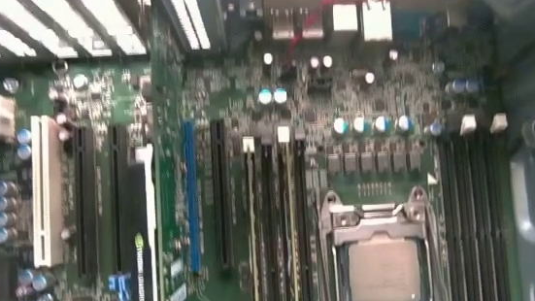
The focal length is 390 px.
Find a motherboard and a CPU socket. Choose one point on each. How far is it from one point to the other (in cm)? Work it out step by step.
Motherboard: at (199, 201), depth ~ 23.8 cm
CPU socket: at (382, 254), depth ~ 23.5 cm
Difference across the image ~ 11.7 cm
Depth difference = 23.8 - 23.5 = 0.3 cm
Straight-line distance = sqrt(difference across the image**2 + depth difference**2) = sqrt(11.7**2 + 0.3**2) = 11.7 cm
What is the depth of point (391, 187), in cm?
24.5
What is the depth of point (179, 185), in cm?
20.4
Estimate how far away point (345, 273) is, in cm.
23.6
